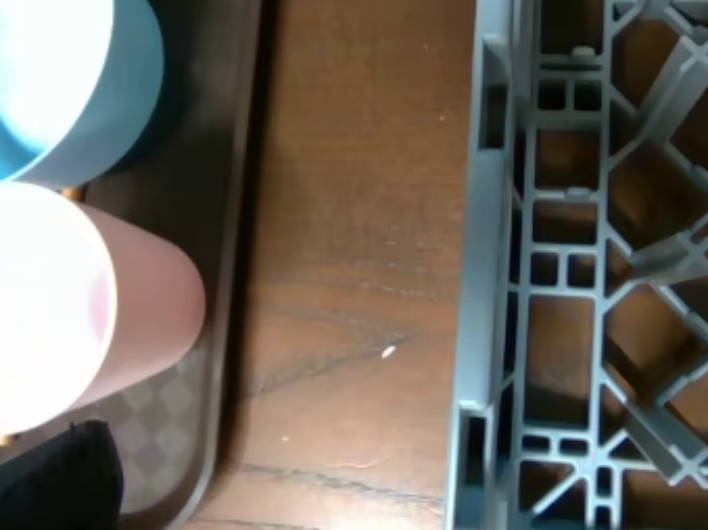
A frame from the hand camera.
Question: In this image, is the pinkish-white cup less than 10 in from the tips of the fingers?
Answer: Yes.

